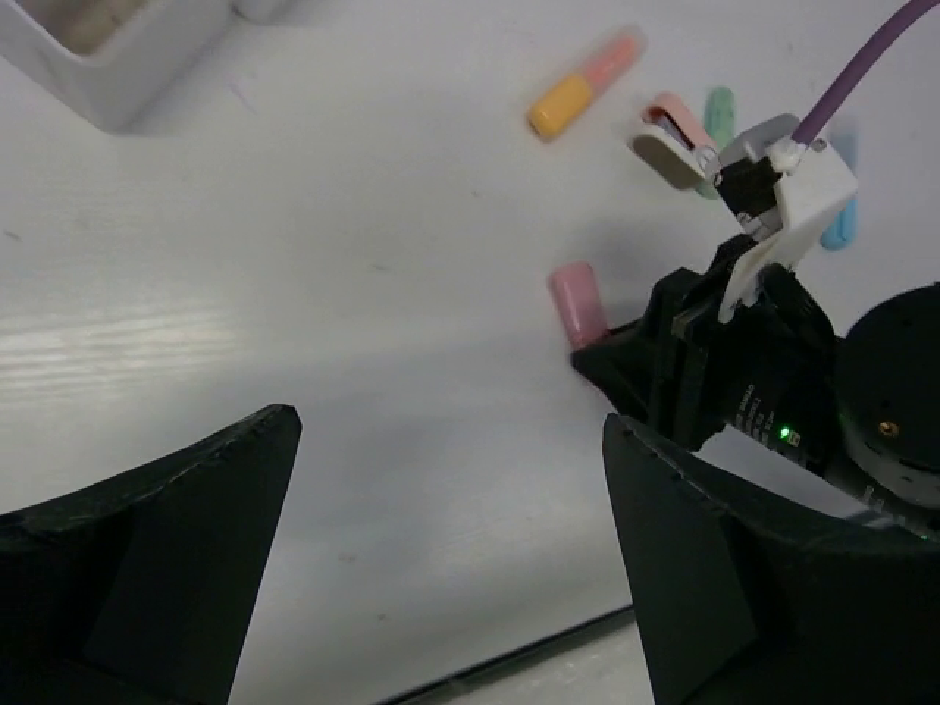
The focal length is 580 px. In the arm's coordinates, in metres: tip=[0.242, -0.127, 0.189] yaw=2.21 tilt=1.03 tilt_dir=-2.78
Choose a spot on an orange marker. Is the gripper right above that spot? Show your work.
Orange marker: at (573, 96)
Spot straight below the gripper: (324, 412)
Error right in the picture ≈ 0.145 m
Error up in the picture ≈ 0.199 m
Picture right, in the arm's axes = (cos(yaw), sin(yaw)) = (cos(2.21), sin(2.21)) = (-0.597, 0.803)
Picture up, in the arm's axes = (-sin(yaw), cos(yaw)) = (-0.803, -0.597)
Move = error right × picture right + error up × picture up = 0.145 × (-0.597, 0.803) + 0.199 × (-0.803, -0.597) = (-0.246, -0.002) m
New position = tip + move = (0.242, -0.127) + (-0.246, -0.002) = (-0.004, -0.129) m
Length of the move = √((-0.246)² + (-0.002)²) = 0.246 m
Lined up (within 0.02 m)? 0.246 ≥ 0.02, so no
